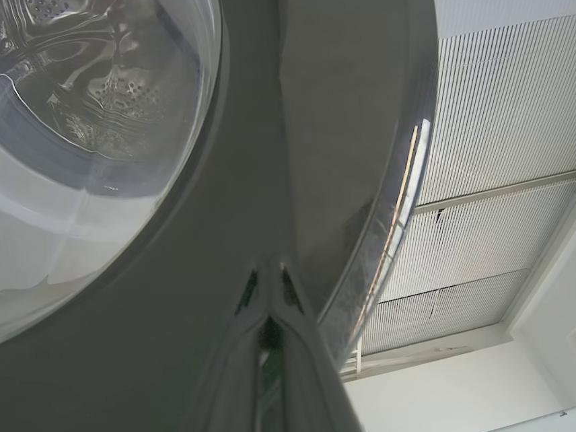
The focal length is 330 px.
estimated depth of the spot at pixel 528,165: 1.7 meters
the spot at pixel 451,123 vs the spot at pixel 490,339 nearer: The spot at pixel 451,123
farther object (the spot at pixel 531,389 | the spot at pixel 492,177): The spot at pixel 531,389
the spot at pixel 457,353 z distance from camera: 2.5 meters
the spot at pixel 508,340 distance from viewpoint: 2.5 meters
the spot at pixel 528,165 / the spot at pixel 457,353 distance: 1.5 meters
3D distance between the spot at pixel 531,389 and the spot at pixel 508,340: 0.4 meters
